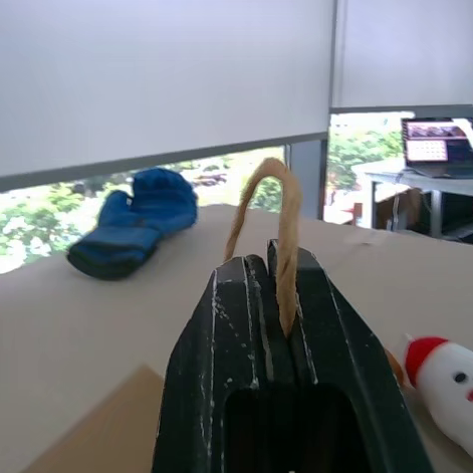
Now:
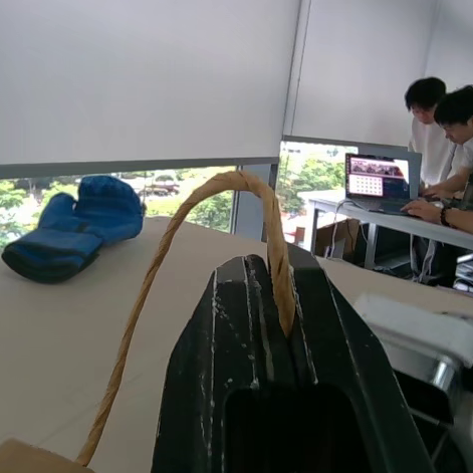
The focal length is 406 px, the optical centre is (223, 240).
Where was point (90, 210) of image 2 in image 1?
[146, 204]
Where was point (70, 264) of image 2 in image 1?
[131, 259]
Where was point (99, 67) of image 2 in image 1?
[139, 61]
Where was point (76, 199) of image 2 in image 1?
[131, 195]
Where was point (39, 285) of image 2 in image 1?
[104, 282]
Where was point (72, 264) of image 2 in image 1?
[133, 259]
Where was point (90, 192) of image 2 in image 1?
[144, 186]
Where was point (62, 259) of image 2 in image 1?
[123, 254]
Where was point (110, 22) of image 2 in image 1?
[146, 14]
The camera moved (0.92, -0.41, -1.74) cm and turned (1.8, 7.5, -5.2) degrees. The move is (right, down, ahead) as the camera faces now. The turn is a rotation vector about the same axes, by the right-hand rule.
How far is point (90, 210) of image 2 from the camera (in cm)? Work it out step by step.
In image 1: (146, 204)
Lens distortion: small
With the camera's turn undone = (146, 204) rotated by (-1.8, -7.5, 5.2) degrees = (93, 206)
Shift in y = 206 - 210 = -4 px, too small to triangulate
Depth by eye: about 70.9 cm
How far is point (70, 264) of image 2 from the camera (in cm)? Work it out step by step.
In image 1: (131, 259)
Lens distortion: small
With the camera's turn undone = (131, 259) rotated by (-1.8, -7.5, 5.2) degrees = (71, 262)
Shift in y = 262 - 264 = -2 px, too small to triangulate
Depth by eye: about 52.4 cm
